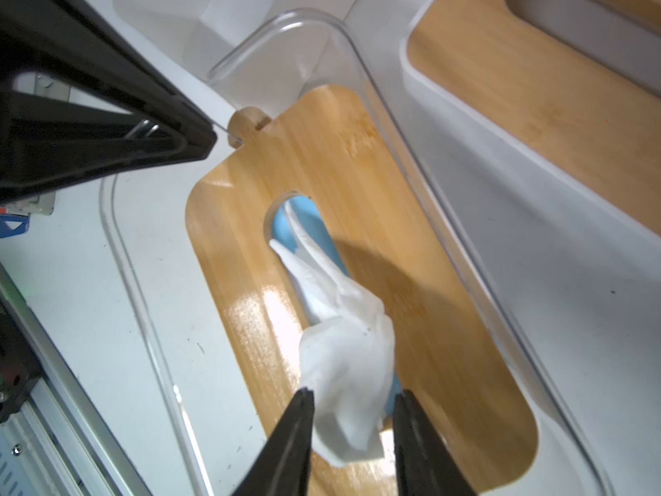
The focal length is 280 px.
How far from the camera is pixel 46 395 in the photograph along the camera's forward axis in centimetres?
28.7

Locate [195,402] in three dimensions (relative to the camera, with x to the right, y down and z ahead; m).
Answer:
(-0.110, 0.117, 0.235)

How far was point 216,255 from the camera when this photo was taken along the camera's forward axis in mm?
146

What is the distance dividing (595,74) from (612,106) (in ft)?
0.048

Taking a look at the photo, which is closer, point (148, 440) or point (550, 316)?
point (550, 316)

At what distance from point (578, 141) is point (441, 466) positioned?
129 millimetres

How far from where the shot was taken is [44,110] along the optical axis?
0.303ft

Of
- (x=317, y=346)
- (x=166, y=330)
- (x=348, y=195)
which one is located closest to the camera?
(x=317, y=346)

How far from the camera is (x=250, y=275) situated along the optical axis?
0.139 meters

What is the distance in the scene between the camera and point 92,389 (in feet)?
0.889

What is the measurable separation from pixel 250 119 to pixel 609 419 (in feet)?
0.812

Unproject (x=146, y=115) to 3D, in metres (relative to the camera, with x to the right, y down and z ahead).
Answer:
(-0.066, -0.045, 0.104)

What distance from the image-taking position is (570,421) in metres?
0.153

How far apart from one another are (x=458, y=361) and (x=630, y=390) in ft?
0.414

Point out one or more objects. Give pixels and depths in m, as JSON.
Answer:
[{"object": "bamboo lid", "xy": [442, 344], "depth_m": 0.109}]

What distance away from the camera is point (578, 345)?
15.3cm

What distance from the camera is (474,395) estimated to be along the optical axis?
10.4 centimetres

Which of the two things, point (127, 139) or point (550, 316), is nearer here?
point (127, 139)
